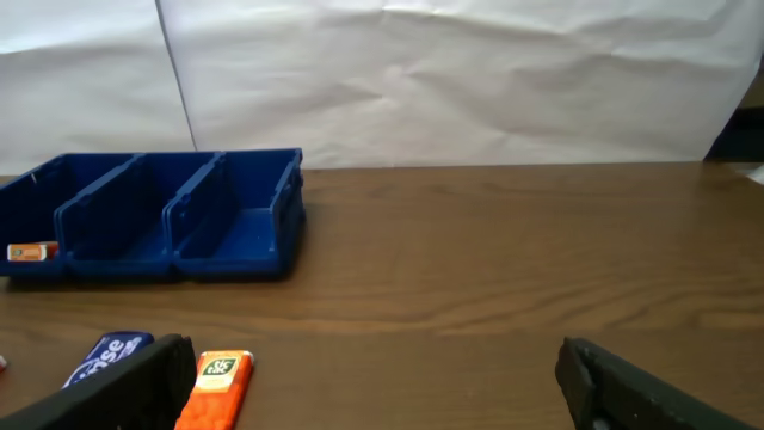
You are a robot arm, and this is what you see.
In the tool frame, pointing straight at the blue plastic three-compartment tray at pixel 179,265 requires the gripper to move down.
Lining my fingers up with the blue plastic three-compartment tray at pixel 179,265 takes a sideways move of 19 cm to the left.
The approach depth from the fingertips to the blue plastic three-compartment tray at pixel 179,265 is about 23 cm.
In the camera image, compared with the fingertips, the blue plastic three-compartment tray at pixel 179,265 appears higher.
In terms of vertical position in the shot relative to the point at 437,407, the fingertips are further up.
